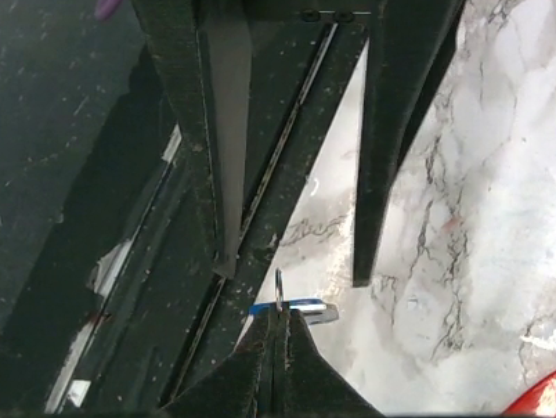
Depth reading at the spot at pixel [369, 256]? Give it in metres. roughly 0.136 m
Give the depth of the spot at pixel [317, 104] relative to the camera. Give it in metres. roughly 0.357 m
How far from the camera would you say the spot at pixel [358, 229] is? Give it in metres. roughly 0.132 m
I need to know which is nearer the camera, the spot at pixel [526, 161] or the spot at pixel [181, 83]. the spot at pixel [181, 83]
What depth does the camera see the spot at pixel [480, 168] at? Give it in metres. roughly 0.311 m
